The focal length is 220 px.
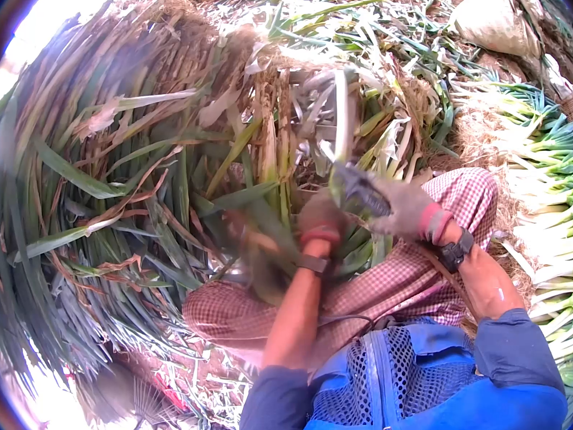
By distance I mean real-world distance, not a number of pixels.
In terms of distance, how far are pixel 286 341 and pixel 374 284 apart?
0.17 meters

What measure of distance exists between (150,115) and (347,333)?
59.0 centimetres

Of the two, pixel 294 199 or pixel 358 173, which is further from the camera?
pixel 294 199

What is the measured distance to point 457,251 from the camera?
0.25m

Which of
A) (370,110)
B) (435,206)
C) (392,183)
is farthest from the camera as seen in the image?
(370,110)

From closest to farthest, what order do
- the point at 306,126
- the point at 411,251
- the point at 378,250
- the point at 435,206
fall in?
the point at 435,206
the point at 411,251
the point at 378,250
the point at 306,126

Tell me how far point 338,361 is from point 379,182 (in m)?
0.28

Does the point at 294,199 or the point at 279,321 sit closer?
the point at 279,321

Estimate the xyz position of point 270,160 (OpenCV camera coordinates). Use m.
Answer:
(-0.039, -0.129, 0.511)

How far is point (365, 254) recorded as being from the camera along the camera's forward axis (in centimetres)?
47.7

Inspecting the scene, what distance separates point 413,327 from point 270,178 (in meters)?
0.42

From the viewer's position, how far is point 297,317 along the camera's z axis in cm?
31.2

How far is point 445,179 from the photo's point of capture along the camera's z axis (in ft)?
1.32

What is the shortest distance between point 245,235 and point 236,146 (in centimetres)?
21.9

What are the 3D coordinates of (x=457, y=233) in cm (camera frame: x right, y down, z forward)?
(24.3, 2.5, 24.8)

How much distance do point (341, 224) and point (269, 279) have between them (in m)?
0.19

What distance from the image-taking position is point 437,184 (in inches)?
16.79

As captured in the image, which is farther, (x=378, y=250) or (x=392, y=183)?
(x=378, y=250)

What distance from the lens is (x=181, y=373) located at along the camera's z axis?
97.1cm

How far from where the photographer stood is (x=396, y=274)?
337mm

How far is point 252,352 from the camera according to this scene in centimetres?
36.6

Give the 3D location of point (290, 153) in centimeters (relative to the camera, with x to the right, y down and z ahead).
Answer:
(1.0, -15.6, 54.9)

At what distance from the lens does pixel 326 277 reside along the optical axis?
1.240 ft
